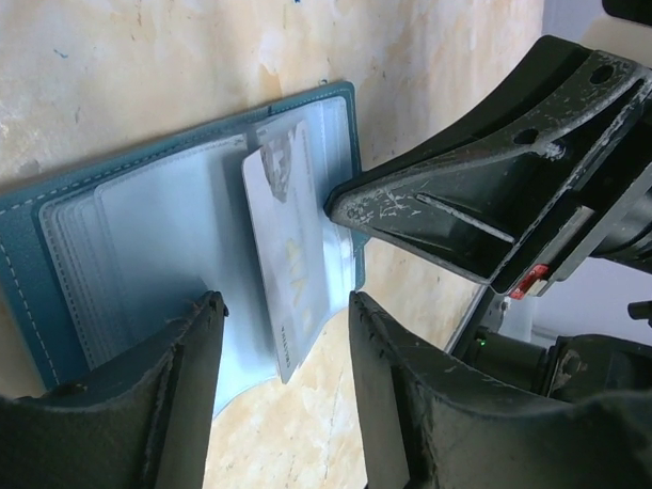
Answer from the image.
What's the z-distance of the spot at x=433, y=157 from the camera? ~19.3 centimeters
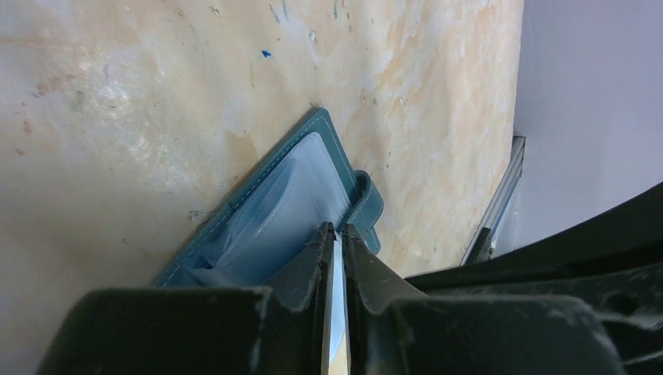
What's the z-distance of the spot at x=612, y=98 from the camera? ~46.4 centimeters
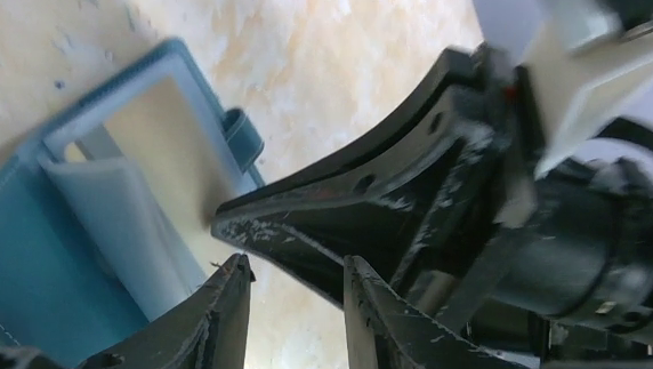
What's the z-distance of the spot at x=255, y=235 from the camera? ~20.5 centimeters
